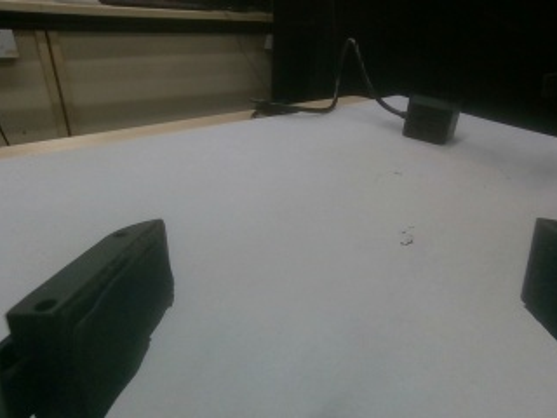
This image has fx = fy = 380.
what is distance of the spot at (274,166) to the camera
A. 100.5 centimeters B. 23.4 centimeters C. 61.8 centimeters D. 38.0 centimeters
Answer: D. 38.0 centimeters
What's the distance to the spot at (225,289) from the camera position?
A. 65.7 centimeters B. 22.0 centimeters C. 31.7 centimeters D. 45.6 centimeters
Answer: B. 22.0 centimeters
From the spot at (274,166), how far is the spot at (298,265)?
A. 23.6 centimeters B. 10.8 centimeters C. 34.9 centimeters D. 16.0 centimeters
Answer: D. 16.0 centimeters
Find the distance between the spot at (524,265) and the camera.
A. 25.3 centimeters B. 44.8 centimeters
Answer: A. 25.3 centimeters
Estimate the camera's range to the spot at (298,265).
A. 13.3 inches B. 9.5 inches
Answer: B. 9.5 inches
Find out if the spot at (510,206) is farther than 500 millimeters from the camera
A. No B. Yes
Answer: A. No
